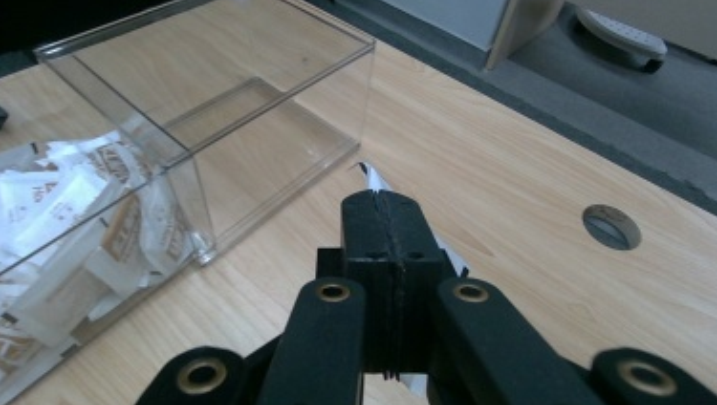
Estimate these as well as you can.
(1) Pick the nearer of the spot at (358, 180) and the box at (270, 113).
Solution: Looks like the box at (270, 113).
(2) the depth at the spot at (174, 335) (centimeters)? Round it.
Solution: 27 cm, roughly.
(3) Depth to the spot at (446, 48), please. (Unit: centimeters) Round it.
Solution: 166 cm.
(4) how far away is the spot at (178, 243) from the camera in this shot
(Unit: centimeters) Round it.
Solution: Its depth is about 29 cm.
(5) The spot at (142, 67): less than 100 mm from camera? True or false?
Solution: False
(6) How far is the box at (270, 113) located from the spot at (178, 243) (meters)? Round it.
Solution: roughly 0.11 m
